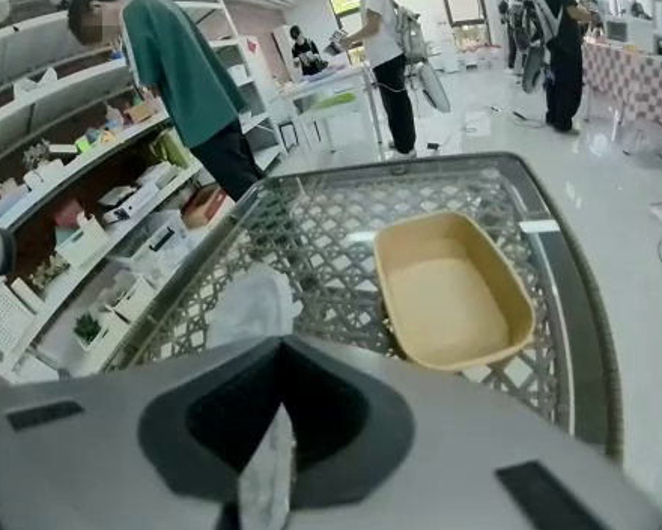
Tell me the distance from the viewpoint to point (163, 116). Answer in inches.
Close to 37.8 inches.

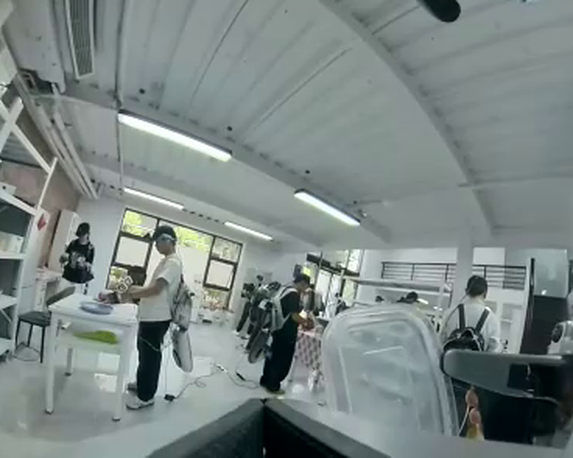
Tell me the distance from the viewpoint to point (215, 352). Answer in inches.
Close to 132.0 inches.

